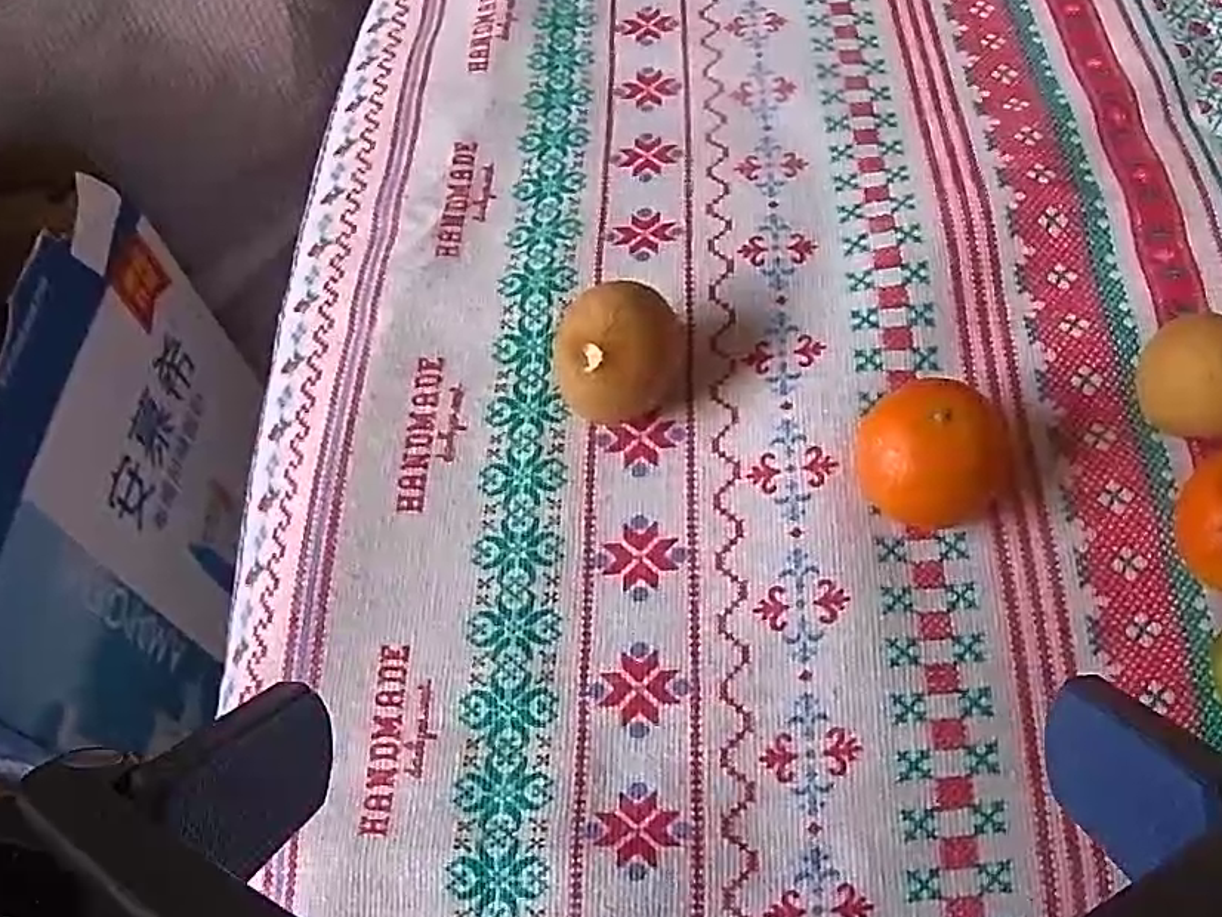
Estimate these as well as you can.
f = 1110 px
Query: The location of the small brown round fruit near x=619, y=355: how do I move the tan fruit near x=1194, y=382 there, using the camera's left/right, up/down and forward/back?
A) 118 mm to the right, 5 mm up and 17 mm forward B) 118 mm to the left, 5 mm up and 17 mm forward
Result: B)
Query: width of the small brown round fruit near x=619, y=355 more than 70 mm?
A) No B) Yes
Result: A)
